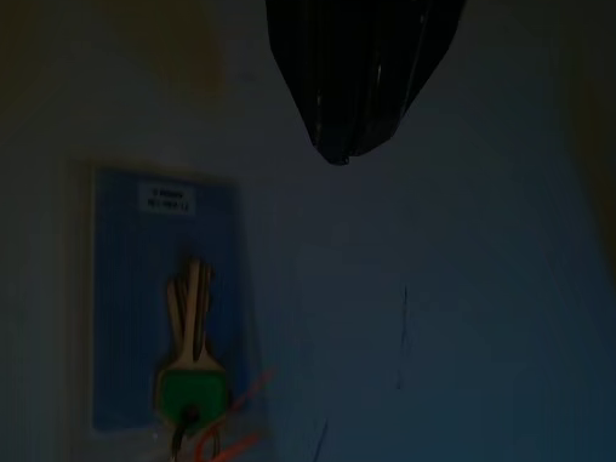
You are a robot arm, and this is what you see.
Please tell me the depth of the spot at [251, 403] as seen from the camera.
~17 centimeters.
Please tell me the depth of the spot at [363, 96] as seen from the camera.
~8 centimeters.
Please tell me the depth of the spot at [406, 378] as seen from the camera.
~20 centimeters.
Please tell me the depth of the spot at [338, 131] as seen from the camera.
~9 centimeters.
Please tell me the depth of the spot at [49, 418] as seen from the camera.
~14 centimeters.
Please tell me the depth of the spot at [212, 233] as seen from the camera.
~18 centimeters.
